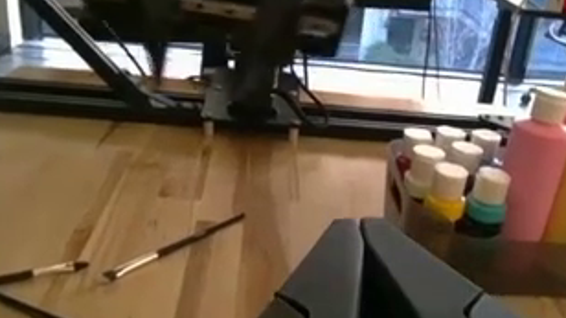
Query: If someone behind the camera can't find the tiny white-capped bottles at (449, 168), should I say check to the right or left of the tall pink bottle at (537, 175)?
Result: left
Query: If the gripper drifted off the tiny white-capped bottles at (449, 168) and ended up over the tall pink bottle at (537, 175), which way did it drift, right or left?
Result: right
